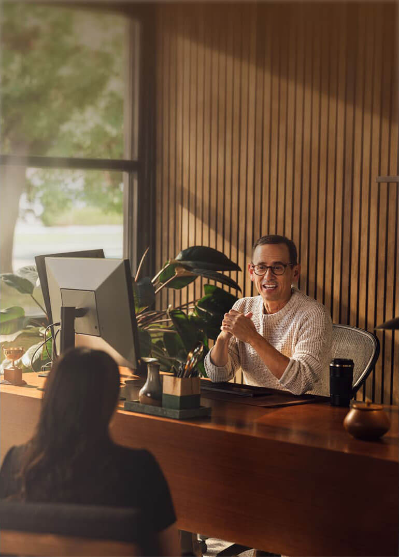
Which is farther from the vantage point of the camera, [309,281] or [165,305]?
[165,305]

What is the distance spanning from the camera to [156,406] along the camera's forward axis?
236 centimetres

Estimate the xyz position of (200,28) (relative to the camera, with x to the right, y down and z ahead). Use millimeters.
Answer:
(10, -1897, 5020)

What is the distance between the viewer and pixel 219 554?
3117 mm

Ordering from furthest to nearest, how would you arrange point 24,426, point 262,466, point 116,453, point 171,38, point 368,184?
point 171,38 → point 368,184 → point 24,426 → point 262,466 → point 116,453

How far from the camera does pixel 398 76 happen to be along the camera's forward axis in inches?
159

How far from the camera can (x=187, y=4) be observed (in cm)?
504

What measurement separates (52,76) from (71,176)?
0.72 meters

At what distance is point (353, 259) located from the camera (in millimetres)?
4332

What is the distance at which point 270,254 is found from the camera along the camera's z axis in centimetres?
311

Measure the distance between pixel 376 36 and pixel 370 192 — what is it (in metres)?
0.97

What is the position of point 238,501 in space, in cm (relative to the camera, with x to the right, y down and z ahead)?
(12, 72, 214)

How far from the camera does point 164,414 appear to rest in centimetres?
232

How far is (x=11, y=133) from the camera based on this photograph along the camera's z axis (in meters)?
4.67

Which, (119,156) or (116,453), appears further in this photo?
(119,156)

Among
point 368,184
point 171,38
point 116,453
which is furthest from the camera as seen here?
point 171,38

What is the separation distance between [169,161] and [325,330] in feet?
8.99

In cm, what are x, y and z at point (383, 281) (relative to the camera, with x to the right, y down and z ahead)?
(117, 2, 418)

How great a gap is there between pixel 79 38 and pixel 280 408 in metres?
3.50

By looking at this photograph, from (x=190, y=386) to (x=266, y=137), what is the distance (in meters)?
2.82

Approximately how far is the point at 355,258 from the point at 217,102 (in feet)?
5.33

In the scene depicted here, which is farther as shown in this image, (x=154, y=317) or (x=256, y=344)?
(x=154, y=317)

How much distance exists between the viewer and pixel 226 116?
4.95 m
